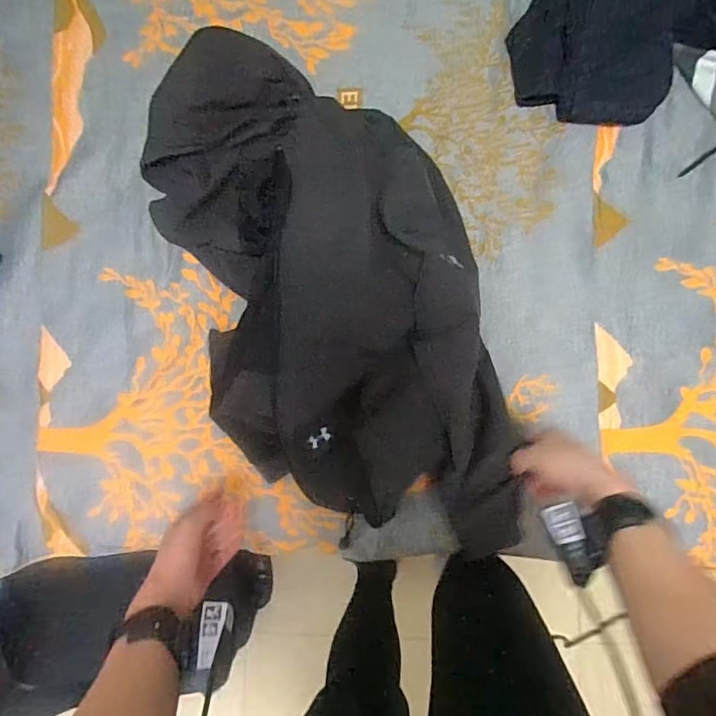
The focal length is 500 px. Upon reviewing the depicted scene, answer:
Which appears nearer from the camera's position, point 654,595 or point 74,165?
point 654,595

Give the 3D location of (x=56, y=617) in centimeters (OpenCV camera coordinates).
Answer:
(-70.2, 60.5, 116.7)

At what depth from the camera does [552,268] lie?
2.410 ft

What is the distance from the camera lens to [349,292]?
667mm

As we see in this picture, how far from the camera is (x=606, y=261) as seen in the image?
2.421ft

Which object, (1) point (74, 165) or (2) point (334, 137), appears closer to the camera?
(2) point (334, 137)

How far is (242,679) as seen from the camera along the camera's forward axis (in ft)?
4.09

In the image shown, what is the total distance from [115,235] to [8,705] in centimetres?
106.4

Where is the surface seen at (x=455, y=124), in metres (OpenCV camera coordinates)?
(0.146, -0.348, 0.748)

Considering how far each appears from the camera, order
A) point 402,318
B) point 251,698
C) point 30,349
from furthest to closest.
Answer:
point 251,698 > point 30,349 > point 402,318

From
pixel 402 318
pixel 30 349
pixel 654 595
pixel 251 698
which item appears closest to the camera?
pixel 654 595

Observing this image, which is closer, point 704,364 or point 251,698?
point 704,364

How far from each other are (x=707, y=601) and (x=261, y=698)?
1.18 metres

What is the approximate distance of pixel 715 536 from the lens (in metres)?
0.71

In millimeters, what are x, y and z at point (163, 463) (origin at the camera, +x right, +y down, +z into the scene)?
(-285, 154, 732)

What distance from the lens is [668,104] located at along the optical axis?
740 mm

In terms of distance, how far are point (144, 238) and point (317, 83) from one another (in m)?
0.34

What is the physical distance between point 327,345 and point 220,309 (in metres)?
0.18

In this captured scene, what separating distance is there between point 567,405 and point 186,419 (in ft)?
1.83

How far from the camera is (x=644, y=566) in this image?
0.40 m

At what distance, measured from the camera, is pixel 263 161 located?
69.0 centimetres

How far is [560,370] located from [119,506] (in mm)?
681

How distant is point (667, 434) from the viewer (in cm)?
72.6
